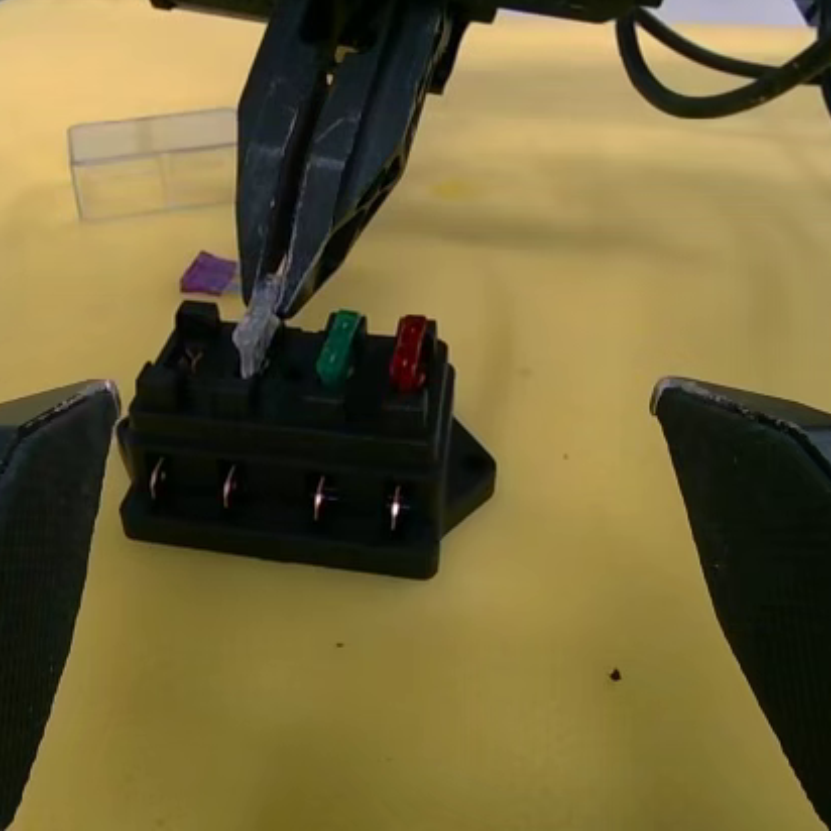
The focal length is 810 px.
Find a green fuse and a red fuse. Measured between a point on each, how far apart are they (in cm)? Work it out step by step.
Green fuse: at (339, 349), depth: about 16.9 cm
Red fuse: at (410, 353), depth: about 16.5 cm
Difference in the image plane: about 1.4 cm
Depth difference = 16.9 - 16.5 = 0.4 cm
Distance = sqrt(difference in the image plane^2 + depth difference^2) = sqrt(1.4^2 + 0.4^2) = 1.5 cm
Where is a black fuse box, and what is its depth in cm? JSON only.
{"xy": [293, 456], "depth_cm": 16.6}
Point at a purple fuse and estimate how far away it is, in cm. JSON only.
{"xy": [206, 271], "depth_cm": 26.6}
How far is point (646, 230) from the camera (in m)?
0.282
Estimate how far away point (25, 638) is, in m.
0.074
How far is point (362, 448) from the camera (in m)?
0.161
